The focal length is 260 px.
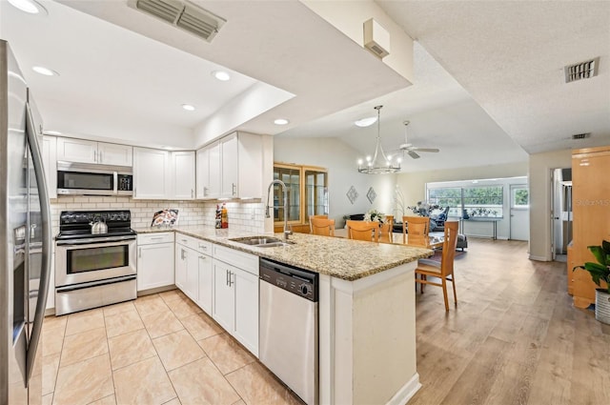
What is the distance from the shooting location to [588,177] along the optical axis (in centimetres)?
310

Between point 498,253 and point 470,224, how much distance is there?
328 cm

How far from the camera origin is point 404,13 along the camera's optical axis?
1.59 m

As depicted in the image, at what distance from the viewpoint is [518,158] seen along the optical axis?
7.48 m

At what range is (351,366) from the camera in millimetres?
1362

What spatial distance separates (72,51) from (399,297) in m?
3.03

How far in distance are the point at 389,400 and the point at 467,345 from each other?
1.18 meters

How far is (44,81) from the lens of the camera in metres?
2.50

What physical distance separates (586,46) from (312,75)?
2016 millimetres

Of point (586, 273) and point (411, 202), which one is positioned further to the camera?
point (411, 202)

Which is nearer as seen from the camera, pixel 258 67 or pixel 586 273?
pixel 258 67

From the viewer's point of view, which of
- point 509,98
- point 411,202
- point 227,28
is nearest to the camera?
point 227,28

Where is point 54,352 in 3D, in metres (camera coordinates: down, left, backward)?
(1.28, 2.14, -2.23)

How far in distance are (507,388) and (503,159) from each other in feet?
25.5

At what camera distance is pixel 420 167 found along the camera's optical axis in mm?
8953

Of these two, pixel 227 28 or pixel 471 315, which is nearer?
pixel 227 28

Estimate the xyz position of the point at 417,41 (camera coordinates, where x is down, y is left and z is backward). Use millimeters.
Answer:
(-1145, -803, -1849)

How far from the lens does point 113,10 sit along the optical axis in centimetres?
123

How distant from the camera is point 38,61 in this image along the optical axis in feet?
7.02

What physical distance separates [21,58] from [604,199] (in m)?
5.92

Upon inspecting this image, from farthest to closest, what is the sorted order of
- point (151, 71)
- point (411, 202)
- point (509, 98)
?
1. point (411, 202)
2. point (509, 98)
3. point (151, 71)

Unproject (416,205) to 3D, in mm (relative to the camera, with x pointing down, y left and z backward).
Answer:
(107, -4147, -9711)

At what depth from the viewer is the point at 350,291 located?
53.1 inches
